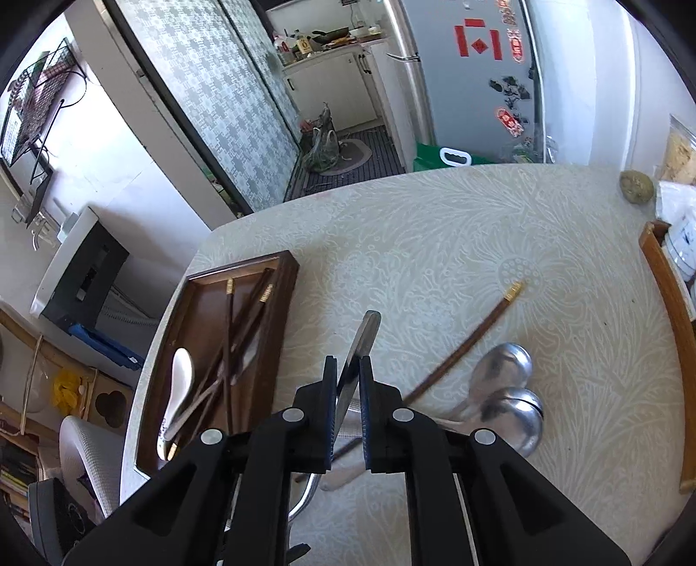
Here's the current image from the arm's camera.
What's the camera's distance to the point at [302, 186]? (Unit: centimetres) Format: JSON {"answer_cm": 147.8}
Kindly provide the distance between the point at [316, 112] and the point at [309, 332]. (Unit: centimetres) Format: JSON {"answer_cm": 201.1}
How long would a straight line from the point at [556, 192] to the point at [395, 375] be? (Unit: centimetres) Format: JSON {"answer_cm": 29.7}
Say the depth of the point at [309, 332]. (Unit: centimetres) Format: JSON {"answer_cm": 25.1}
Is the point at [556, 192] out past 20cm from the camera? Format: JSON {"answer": true}
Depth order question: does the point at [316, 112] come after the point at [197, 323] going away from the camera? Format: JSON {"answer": true}
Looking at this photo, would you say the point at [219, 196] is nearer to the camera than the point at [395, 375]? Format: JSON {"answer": false}
